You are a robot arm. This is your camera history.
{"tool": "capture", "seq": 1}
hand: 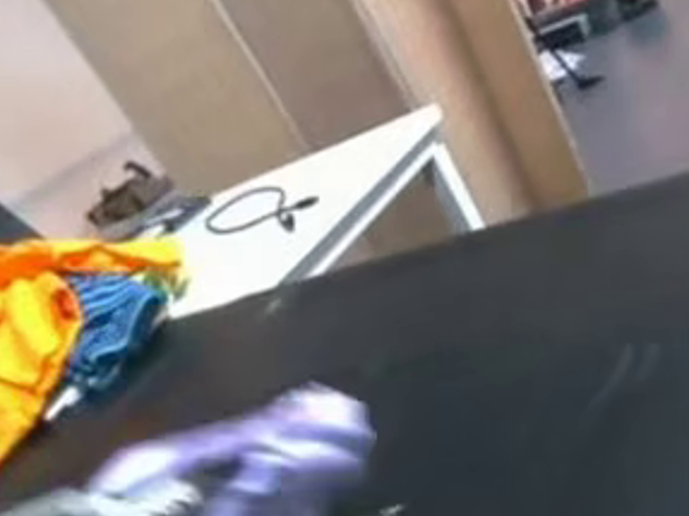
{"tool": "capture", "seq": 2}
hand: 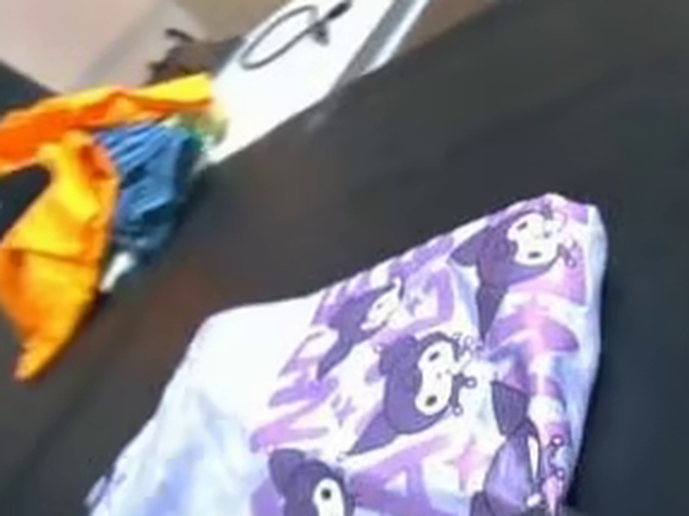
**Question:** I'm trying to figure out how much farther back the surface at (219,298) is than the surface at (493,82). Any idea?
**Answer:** The surface at (219,298) sits 0.11m further back.

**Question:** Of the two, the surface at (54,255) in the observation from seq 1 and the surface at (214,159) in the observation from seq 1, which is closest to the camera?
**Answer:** Pretty sure it's the surface at (54,255) in the observation from seq 1.

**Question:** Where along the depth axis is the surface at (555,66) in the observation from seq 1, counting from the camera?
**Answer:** About 4.57m from the camera.

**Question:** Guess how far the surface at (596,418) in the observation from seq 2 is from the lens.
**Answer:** The depth is 0.24m.

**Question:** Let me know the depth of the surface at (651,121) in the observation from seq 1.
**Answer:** It's roughly 3.27m from the lens.

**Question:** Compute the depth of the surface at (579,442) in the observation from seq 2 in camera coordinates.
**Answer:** The surface at (579,442) in the observation from seq 2 sits about 0.22m away.

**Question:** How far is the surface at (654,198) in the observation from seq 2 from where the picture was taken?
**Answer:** Roughly 0.29m.

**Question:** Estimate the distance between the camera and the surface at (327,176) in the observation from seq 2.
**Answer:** Estimated at 0.62m.

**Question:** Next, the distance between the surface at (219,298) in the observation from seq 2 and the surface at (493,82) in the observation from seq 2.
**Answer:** They're about 0.26m apart.

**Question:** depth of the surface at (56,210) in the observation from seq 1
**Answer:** Roughly 3.90m from the viewpoint.

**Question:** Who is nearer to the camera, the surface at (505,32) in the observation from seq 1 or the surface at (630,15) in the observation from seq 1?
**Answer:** The surface at (505,32) in the observation from seq 1 is nearer.

